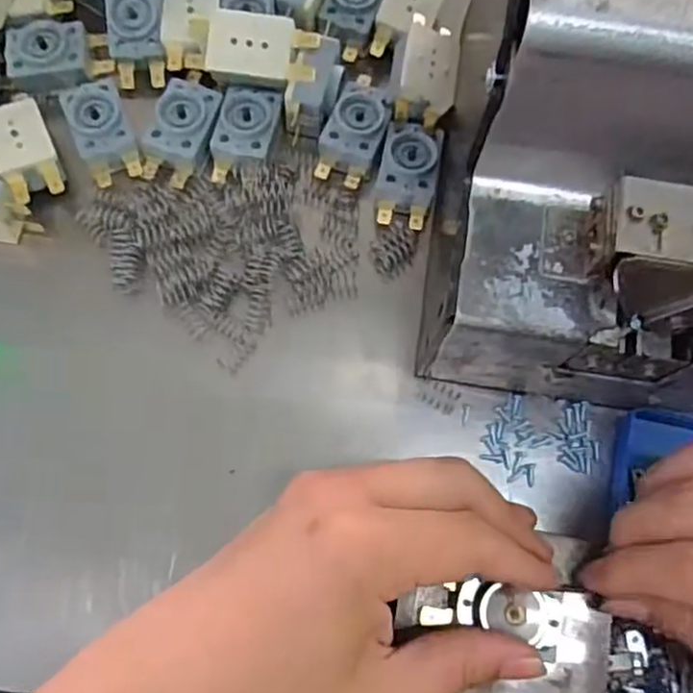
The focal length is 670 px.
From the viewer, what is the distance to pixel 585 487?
0.285 metres

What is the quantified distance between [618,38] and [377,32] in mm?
181

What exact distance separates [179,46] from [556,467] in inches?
10.11

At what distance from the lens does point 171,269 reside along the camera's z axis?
0.299 metres

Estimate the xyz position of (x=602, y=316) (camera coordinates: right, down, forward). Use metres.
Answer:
(0.084, -0.010, 0.223)

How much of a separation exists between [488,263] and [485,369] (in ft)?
0.178

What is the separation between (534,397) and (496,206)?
98 millimetres

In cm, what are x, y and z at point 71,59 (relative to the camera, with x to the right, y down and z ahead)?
(-12.9, -13.5, 32.1)

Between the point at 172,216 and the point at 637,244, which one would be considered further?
the point at 172,216

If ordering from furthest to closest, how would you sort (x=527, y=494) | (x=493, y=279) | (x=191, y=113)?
1. (x=191, y=113)
2. (x=527, y=494)
3. (x=493, y=279)

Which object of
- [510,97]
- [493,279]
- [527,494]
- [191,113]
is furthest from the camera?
[191,113]

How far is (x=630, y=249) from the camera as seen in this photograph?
204 millimetres

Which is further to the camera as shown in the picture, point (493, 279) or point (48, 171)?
point (48, 171)

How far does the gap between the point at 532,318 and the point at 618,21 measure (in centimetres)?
8.7

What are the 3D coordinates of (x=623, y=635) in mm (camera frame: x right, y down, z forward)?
(109, 114, 261)

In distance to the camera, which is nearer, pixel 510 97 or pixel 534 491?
pixel 510 97

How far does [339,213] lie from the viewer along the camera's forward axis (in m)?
0.317

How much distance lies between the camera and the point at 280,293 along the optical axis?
303 millimetres

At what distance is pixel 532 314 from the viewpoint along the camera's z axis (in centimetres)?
22.2

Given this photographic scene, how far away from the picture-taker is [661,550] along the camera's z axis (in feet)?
0.701

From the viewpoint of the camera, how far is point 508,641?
0.732 ft

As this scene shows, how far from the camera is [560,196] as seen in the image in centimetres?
23.5
